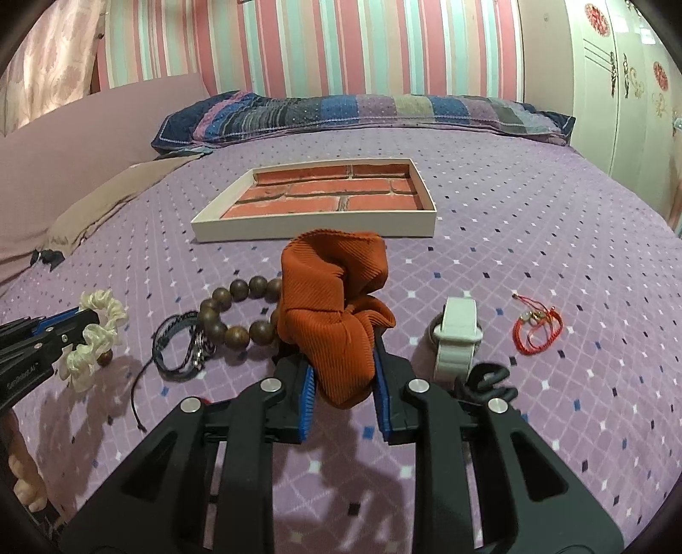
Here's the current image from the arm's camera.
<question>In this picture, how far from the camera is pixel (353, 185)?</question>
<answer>454 mm</answer>
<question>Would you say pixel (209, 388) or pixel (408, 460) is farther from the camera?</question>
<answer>pixel (209, 388)</answer>
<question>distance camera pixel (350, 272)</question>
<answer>105 mm</answer>
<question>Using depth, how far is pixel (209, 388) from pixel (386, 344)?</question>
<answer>140 mm</answer>
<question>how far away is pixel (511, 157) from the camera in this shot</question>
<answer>611 mm</answer>
